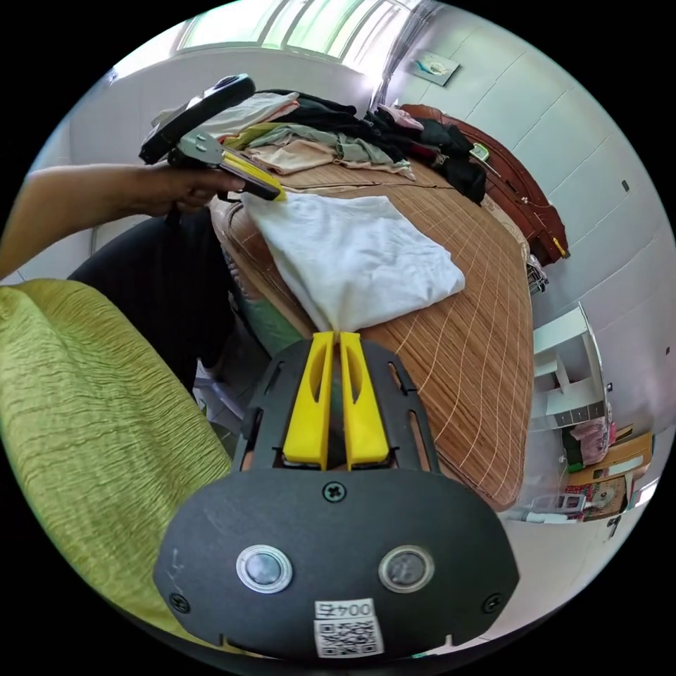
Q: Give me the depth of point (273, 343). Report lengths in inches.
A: 14.6
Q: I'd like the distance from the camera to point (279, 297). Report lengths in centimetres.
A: 29.3
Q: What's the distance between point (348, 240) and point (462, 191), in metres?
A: 1.775
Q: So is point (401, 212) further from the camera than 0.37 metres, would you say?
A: Yes.
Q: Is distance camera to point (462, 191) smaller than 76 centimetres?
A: No.
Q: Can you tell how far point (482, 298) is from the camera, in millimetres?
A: 548
